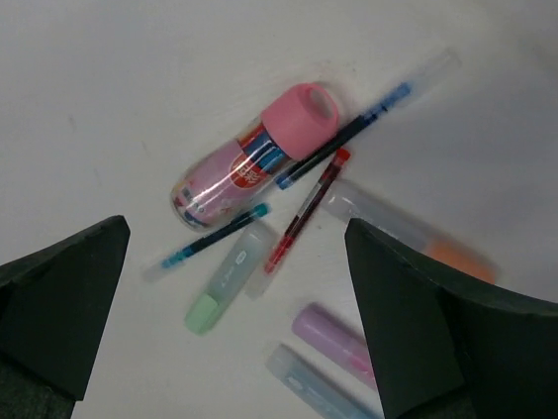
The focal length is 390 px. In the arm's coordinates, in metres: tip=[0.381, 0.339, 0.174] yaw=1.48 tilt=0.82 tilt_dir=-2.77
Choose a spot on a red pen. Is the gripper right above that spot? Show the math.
Red pen: pixel (262, 277)
Where the gripper would land: (331, 177)
Gap right in the picture ≈ -0.055 m
Gap up in the picture ≈ -0.086 m
Picture right, in the arm's axes = (cos(yaw), sin(yaw)) = (cos(1.48), sin(1.48)) = (0.091, 0.996)
Picture up, in the arm's axes = (-sin(yaw), cos(yaw)) = (-0.996, 0.091)
Move = gap right × picture right + gap up × picture up = -0.055 × (0.091, 0.996) + (-0.086) × (-0.996, 0.091) = (0.081, -0.063) m
New position = tip + move = (0.381, 0.339) + (0.081, -0.063) = (0.462, 0.276) m
Length of the move = √(0.081² + (-0.063)²) = 0.103 m
Lined up (within 0.02 m)? 0.103 ≥ 0.02, so no
